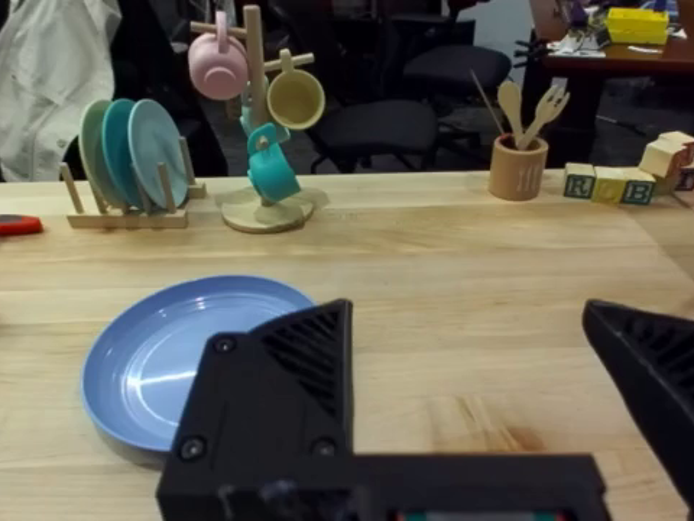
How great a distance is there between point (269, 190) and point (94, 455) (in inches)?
11.19

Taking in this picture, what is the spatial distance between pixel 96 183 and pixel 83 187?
0.157 m

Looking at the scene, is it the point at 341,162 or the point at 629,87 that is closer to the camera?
the point at 341,162

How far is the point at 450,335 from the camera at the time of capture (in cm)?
42.6

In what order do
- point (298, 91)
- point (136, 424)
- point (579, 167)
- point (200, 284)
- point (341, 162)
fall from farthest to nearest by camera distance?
point (341, 162) → point (579, 167) → point (298, 91) → point (200, 284) → point (136, 424)

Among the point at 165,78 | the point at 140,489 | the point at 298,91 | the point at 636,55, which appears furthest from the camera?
the point at 636,55

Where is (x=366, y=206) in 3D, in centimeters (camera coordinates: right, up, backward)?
(2.3, 6.2, -60.3)

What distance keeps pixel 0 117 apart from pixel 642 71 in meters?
1.604

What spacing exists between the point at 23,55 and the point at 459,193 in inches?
35.35

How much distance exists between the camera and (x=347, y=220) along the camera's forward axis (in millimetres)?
579

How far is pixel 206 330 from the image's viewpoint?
0.432 m

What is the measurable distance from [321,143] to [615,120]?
1949mm

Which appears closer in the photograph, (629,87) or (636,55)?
(636,55)

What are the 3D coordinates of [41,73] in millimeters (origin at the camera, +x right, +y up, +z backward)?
(-585, 358, -1017)

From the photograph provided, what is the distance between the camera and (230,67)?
0.464m

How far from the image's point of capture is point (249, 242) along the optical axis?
0.548 metres

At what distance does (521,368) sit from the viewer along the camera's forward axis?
1.293 feet

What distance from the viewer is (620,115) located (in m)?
2.996

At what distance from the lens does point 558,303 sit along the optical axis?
45.5 cm

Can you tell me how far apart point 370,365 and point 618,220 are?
34.3 centimetres

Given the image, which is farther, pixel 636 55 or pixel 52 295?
pixel 636 55

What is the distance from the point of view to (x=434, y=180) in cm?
65.4

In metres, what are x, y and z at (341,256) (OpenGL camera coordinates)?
(-0.005, 0.003, -0.521)
